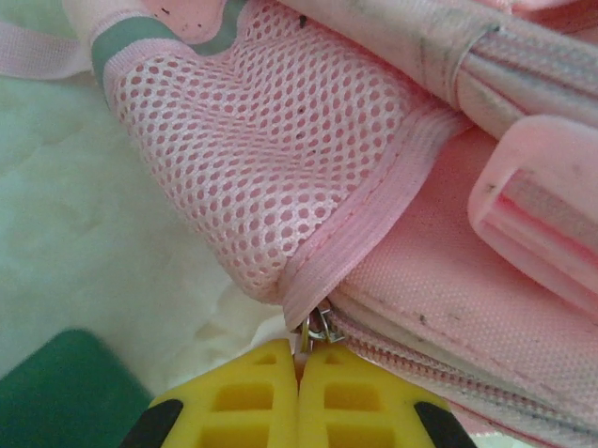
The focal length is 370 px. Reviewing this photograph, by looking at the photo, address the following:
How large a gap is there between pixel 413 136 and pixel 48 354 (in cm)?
13.5

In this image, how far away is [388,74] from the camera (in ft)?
0.259

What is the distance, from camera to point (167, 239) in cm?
16.9

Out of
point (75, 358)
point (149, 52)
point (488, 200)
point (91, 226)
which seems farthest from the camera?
point (91, 226)

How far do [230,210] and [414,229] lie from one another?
0.040 metres

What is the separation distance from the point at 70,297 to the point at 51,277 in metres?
0.011

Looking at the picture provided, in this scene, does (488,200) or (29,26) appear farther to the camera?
(29,26)

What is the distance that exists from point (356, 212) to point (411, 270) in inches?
0.66

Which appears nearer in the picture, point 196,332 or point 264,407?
point 264,407

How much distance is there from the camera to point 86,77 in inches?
7.11

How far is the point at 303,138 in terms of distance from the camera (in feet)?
0.275

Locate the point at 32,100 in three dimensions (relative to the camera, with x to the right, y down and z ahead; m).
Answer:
(-0.124, -0.057, 0.169)

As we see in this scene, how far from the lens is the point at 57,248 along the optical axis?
15.3cm

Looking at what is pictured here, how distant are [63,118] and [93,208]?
0.154 ft

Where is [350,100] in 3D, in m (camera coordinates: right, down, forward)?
(0.011, -0.027, 0.081)

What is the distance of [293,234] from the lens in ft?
0.244

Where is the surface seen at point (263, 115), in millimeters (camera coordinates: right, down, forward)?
(-8, -26, 88)

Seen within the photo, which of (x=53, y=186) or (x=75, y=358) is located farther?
(x=53, y=186)

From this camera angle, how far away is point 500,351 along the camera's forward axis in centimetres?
7.0

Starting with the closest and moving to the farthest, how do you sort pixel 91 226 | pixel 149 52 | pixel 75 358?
pixel 149 52 → pixel 75 358 → pixel 91 226

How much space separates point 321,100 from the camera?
84mm

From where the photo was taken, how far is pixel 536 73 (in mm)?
61

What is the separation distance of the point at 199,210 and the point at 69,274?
104mm
